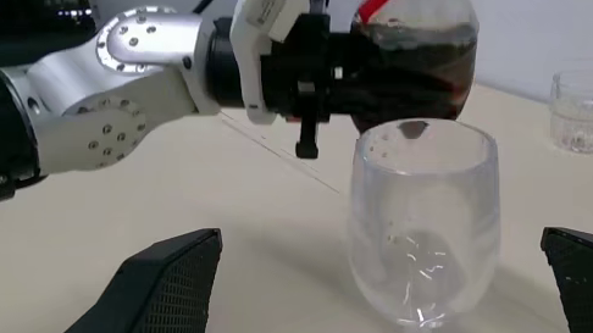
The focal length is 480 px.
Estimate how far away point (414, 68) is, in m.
0.243
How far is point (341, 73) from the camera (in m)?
0.263
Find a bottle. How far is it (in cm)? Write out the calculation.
Location: (419, 20)
Opposite edges: (357, 13), (475, 16)
Size in the image = sqrt((475 - 357)**2 + (16 - 13)**2) = 118 px
Real size ~ 5.9 cm
Distance = focal length * real size / size in the image = 480 * 5.9 / 118 = 24.0 cm
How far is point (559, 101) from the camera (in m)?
0.550
